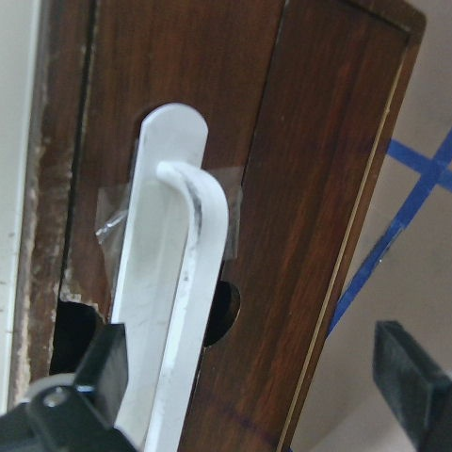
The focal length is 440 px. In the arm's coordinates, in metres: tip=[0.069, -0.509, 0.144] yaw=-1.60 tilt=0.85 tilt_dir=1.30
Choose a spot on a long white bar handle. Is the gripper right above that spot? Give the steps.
Long white bar handle: pixel (175, 235)
Where the gripper would land: (427, 286)
Gap right in the image ≈ -0.032 m
Gap up in the image ≈ 0.034 m
Image right, in the arm's axes = (cos(yaw), sin(yaw)) = (cos(-1.60), sin(-1.60)) = (-0.029, -1.000)
Image up, in the arm's axes = (-sin(yaw), cos(yaw)) = (1.000, -0.029)
Move = gap right × image right + gap up × image up = -0.032 × (-0.029, -1.000) + 0.034 × (1.000, -0.029) = (0.035, 0.031) m
New position = tip + move = (0.069, -0.509) + (0.035, 0.031) = (0.104, -0.478) m
Distance to move = √(0.035² + 0.031²) = 0.047 m
Lined up (within 0.02 m)? 0.047 ≥ 0.02, so no
